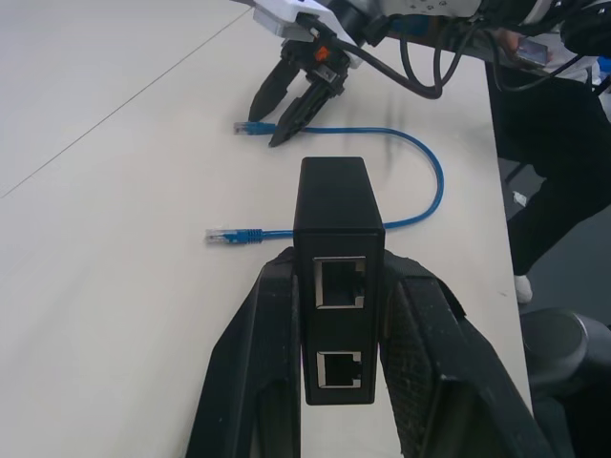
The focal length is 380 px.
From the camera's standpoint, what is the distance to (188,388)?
203 mm

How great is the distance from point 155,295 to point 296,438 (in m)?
0.19

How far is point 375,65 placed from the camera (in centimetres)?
31.8

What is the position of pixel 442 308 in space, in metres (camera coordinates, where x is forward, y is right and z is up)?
(0.066, 0.024, -0.014)

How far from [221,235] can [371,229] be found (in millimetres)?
207

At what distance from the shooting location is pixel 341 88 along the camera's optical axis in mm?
346

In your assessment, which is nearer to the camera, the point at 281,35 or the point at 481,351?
the point at 481,351

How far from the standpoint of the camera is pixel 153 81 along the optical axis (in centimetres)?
39.1

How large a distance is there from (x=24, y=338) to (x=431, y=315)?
233 millimetres

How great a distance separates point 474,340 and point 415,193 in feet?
0.94

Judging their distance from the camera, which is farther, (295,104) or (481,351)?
(295,104)

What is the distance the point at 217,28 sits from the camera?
49.6 centimetres

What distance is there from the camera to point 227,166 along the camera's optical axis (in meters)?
0.32

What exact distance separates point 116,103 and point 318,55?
0.648ft

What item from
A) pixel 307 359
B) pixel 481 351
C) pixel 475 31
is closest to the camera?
pixel 481 351

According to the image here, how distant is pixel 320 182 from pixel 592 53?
349mm

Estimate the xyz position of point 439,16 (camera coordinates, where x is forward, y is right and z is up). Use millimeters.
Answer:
(328, 119, 190)

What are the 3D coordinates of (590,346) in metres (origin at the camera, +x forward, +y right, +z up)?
(0.364, 0.280, -0.114)

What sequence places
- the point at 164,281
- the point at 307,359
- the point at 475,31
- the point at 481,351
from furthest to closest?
the point at 475,31 > the point at 164,281 > the point at 307,359 > the point at 481,351

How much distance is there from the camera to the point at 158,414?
0.19m

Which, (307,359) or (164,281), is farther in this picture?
(164,281)

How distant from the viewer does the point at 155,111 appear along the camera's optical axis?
35.9 cm

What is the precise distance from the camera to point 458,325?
6.4 centimetres
